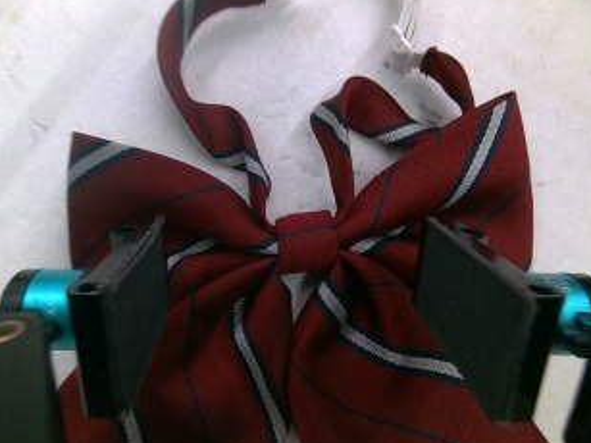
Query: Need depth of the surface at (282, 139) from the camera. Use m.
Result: It's 0.126 m away.
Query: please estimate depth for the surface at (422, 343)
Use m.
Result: 0.101 m.
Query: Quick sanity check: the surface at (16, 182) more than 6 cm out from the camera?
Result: Yes
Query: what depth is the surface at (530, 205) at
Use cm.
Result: Roughly 10.8 cm.
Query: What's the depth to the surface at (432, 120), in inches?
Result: Somewhere near 5.2 in.
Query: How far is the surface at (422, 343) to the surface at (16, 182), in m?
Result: It's about 0.120 m.
